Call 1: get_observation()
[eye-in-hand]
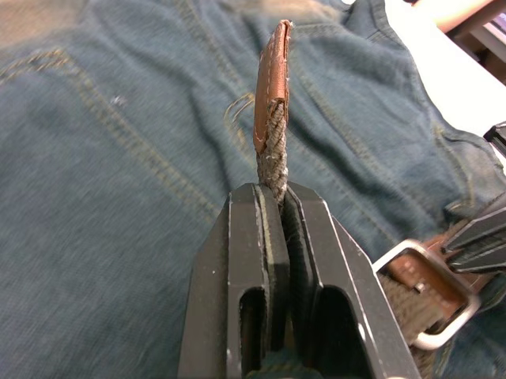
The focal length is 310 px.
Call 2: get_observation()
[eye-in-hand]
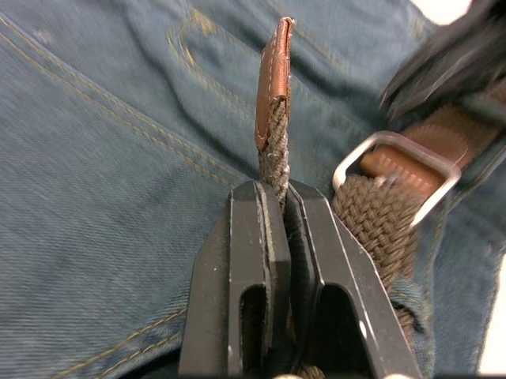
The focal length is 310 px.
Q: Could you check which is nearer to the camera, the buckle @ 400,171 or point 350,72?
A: the buckle @ 400,171
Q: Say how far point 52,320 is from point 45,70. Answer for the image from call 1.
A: 4.8 inches
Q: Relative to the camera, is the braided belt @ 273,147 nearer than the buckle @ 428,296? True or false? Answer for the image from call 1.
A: true
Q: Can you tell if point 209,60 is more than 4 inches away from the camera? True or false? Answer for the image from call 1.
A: true
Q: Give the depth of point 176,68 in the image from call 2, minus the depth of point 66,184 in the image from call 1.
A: 1.1 inches
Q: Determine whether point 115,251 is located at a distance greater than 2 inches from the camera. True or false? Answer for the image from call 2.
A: true
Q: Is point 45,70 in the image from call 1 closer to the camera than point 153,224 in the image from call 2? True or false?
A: false
